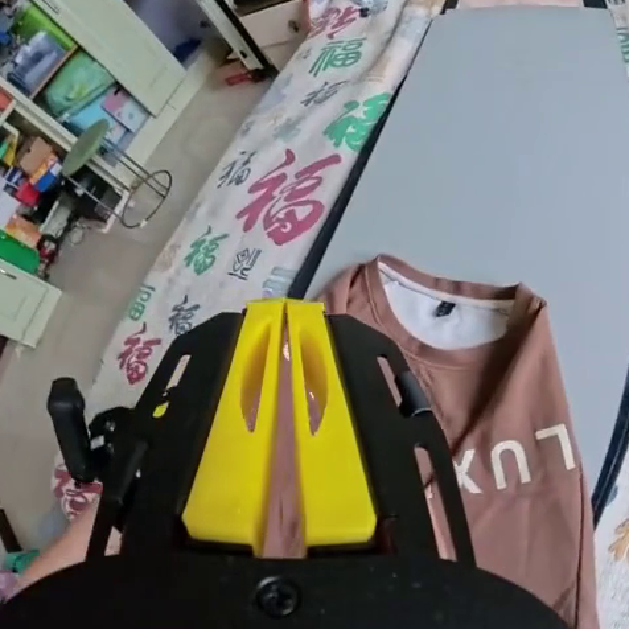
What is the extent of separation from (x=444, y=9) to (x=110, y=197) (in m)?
2.213

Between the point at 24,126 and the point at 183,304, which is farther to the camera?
the point at 24,126

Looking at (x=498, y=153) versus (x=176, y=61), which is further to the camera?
(x=176, y=61)

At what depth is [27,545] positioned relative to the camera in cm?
142.0

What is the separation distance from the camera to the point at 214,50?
7.950 ft

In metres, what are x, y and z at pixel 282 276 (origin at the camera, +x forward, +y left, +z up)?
(0.676, 0.058, 0.069)

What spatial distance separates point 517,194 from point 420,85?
0.383 m

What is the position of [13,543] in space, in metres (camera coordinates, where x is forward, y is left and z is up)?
(1.408, 1.638, -1.290)

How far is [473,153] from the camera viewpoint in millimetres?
592

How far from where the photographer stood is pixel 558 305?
44.1 centimetres

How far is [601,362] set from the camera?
0.389 metres

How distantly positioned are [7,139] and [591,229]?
270.0 centimetres

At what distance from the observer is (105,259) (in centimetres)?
208.6

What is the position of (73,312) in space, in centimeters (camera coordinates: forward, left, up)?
(202.8, 150.0, 1.1)

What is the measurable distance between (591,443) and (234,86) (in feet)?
8.515

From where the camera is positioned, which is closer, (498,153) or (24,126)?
(498,153)

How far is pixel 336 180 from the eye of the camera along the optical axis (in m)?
0.716

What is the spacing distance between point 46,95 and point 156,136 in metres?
0.834

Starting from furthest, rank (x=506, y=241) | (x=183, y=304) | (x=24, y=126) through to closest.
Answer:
(x=24, y=126)
(x=183, y=304)
(x=506, y=241)

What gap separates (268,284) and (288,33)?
150.3 centimetres

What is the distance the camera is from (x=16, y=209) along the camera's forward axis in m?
2.006

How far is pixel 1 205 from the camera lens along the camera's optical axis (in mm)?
1880

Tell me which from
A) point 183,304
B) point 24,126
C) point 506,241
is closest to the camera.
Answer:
point 506,241
